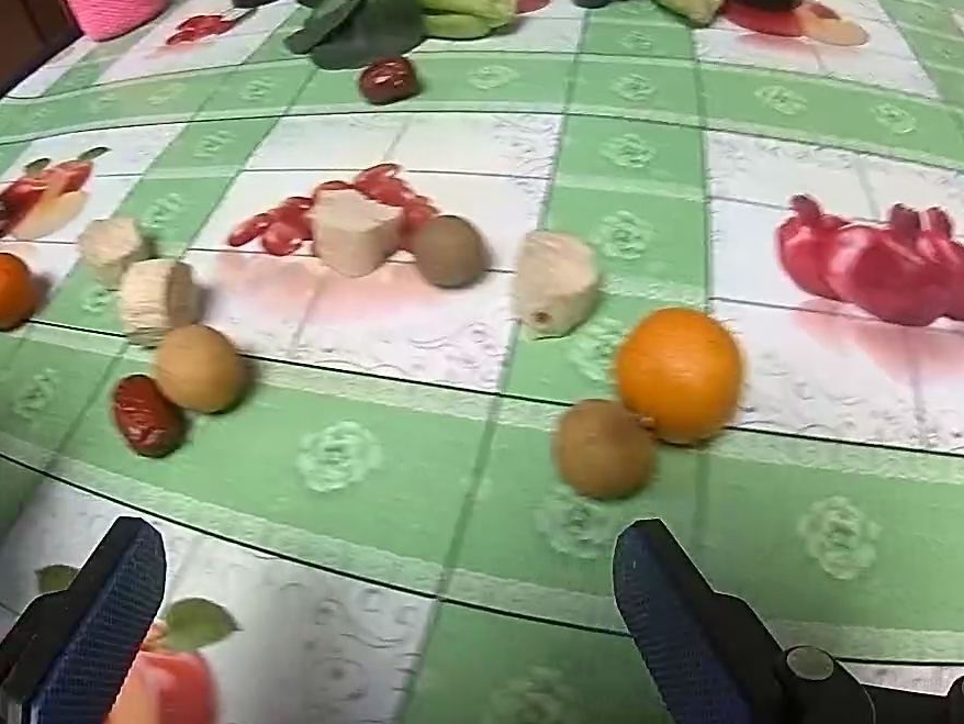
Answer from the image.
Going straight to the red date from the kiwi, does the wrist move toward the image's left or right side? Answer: Left.
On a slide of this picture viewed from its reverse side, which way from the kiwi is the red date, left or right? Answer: Right.
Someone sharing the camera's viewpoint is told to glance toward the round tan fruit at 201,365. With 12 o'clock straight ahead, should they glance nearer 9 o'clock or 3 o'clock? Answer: 9 o'clock.
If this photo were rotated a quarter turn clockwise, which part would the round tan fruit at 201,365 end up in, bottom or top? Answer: Top.
